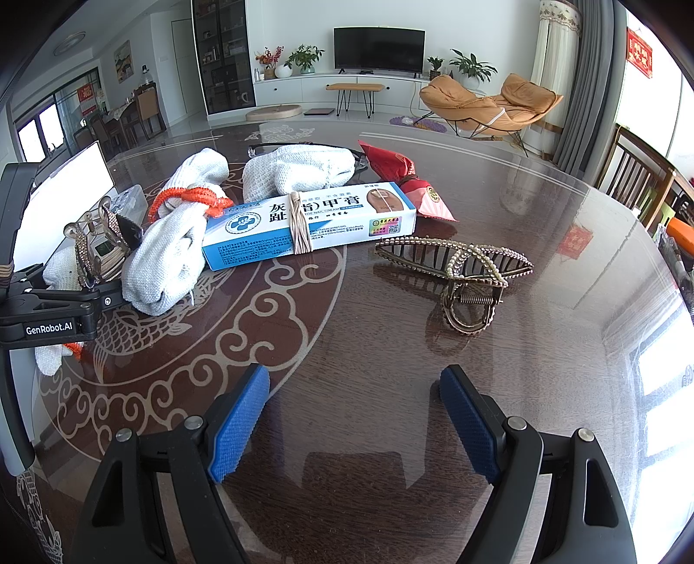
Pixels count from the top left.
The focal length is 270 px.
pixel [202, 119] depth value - 98.6 inches
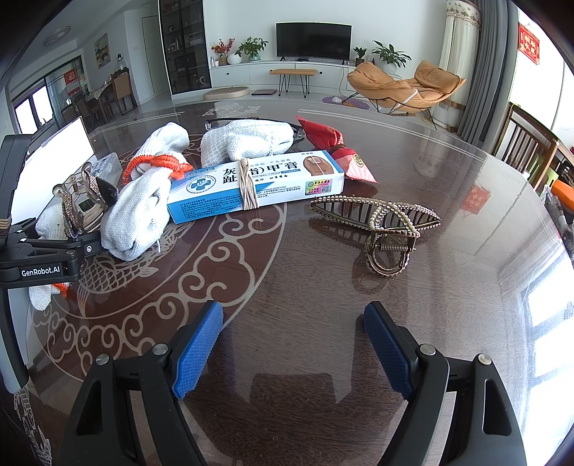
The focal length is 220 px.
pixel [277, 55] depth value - 75.5 inches
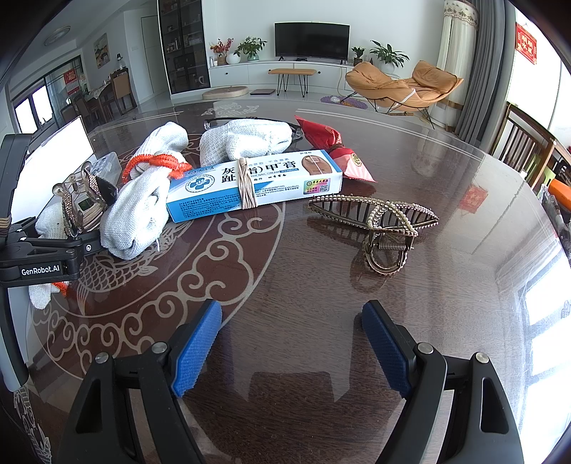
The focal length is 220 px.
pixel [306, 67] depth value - 74.8 inches
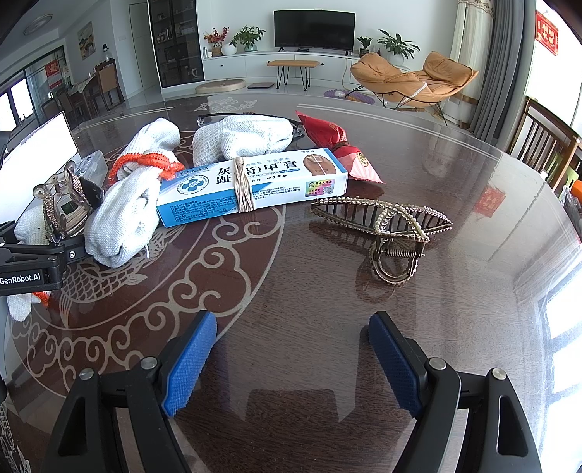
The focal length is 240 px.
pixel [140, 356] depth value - 4.2 inches
